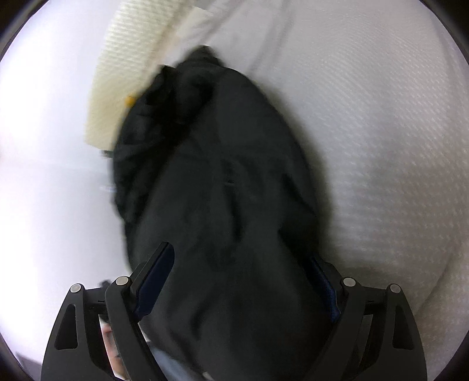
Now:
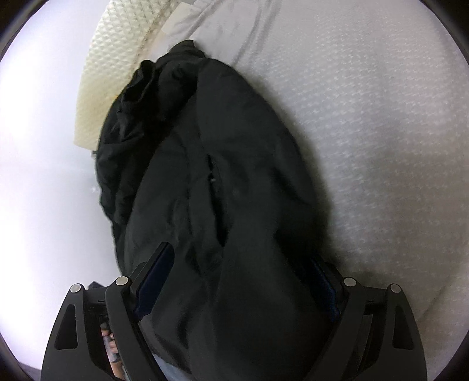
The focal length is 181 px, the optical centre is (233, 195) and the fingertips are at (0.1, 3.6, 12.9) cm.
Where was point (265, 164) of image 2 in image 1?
[278, 170]
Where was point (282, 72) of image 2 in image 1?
[296, 85]
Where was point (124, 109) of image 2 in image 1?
[145, 112]
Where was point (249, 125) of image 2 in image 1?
[265, 135]
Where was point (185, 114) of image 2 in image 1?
[202, 119]
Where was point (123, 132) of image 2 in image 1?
[142, 134]
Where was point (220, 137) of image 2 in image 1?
[238, 144]
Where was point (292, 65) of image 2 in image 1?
[305, 78]
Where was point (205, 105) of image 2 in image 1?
[225, 113]
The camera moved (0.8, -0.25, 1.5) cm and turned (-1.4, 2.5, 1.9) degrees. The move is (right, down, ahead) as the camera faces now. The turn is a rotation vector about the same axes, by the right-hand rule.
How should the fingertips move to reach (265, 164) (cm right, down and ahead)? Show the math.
Match in image 1: (278, 170)
Lens distortion: small
Without the rotation = (278, 170) rotated by (1.4, -2.5, -1.9) degrees = (269, 164)
Disparity in x = 269 − 265 = 4 px, too small to triangulate
Depth by eye ≈ 11.0 cm
Right of the camera = (x − centre x) × depth / focal length = (265 − 233) × 11.0 / 181 = 1.9 cm
Down from the camera = (y − centre y) × depth / focal length = (164 − 195) × 11.0 / 181 = -1.9 cm
From the fingertips = (right, down, depth) − fingertips = (1.9, -1.9, 11.0) − (0.1, 3.6, 12.9) = (1.8, -5.5, -1.9) cm
If I closed now, would that point be between the fingertips? no
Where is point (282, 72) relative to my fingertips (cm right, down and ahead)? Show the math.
Match in image 1: (296, 85)
Lens distortion: too large to triangulate
Depth by eye ≈ 13.7 cm
Right of the camera ≈ 4.6 cm
Down from the camera ≈ -11.7 cm
From the fingertips = (right, down, depth) − fingertips = (4.6, -11.7, 13.7) − (0.1, 3.6, 12.9) = (4.5, -15.3, 0.8) cm
If I closed now, would that point be between the fingertips? no
